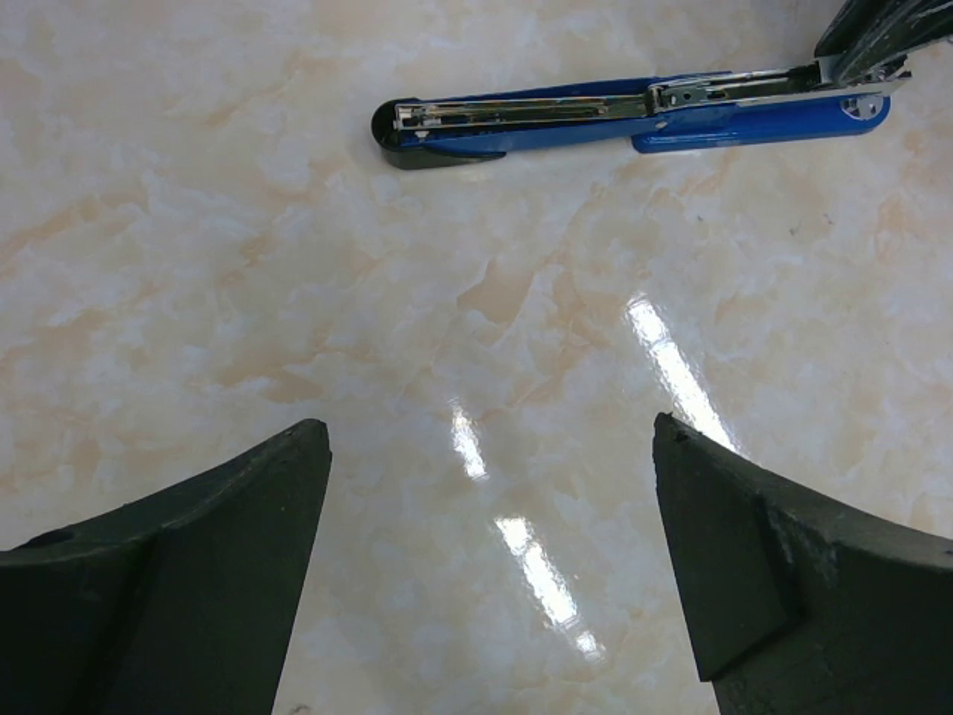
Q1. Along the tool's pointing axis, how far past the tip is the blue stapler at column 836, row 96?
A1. Roughly 22.7 centimetres.

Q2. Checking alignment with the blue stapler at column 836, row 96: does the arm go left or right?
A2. Right.

